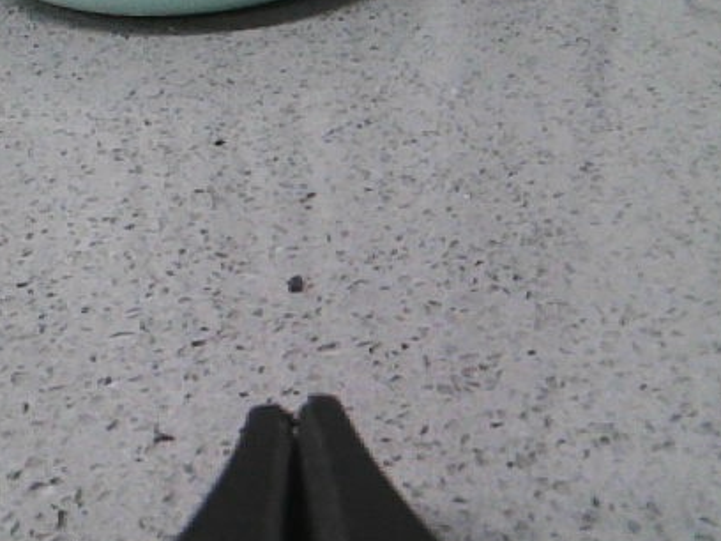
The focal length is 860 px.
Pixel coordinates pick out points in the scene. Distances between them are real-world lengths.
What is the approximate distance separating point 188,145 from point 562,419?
13.6cm

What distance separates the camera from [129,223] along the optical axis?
222 mm

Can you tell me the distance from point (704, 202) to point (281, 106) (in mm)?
122

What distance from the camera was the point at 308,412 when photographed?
0.360 ft

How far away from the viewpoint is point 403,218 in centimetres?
22.1

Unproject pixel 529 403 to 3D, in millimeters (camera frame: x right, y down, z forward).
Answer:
(33, 26, 175)

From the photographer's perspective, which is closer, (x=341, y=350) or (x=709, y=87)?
(x=341, y=350)

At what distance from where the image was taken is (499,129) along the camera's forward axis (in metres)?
0.25

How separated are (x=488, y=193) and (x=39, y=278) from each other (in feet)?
0.38

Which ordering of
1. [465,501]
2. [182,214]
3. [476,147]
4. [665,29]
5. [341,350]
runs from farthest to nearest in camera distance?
[665,29]
[476,147]
[182,214]
[341,350]
[465,501]

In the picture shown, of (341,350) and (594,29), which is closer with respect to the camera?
(341,350)

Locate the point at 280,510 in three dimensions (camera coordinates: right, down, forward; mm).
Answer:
(-8, 24, 87)

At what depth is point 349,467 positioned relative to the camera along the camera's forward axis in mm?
95

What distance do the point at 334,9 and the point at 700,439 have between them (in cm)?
21.0

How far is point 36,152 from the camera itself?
9.86 inches

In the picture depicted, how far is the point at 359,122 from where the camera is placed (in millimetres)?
257

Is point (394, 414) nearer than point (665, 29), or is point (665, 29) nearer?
point (394, 414)

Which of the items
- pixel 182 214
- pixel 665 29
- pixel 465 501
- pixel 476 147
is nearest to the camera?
pixel 465 501

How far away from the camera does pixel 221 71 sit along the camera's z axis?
28.4cm

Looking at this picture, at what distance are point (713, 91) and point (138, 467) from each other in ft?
0.65

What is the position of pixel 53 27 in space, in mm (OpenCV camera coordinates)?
(-116, -92, 318)

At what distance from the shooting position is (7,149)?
25.3 cm
